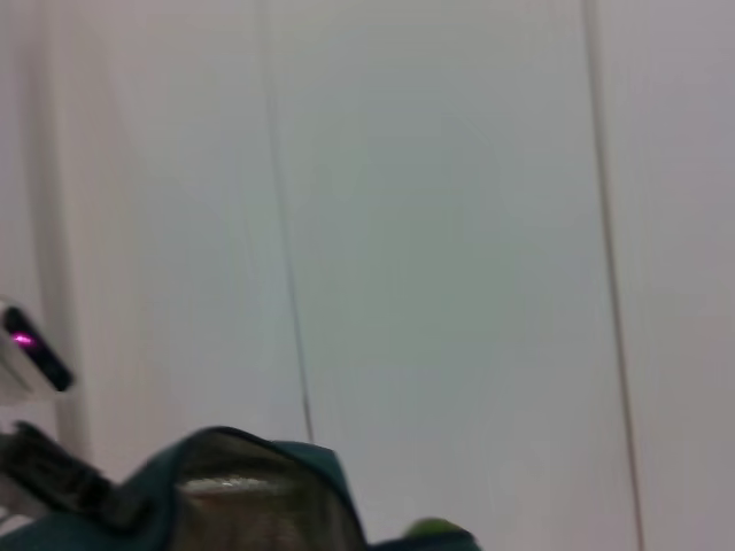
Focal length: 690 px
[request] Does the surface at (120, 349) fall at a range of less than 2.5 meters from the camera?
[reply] Yes.
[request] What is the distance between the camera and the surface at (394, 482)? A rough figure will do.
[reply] 0.65 meters.
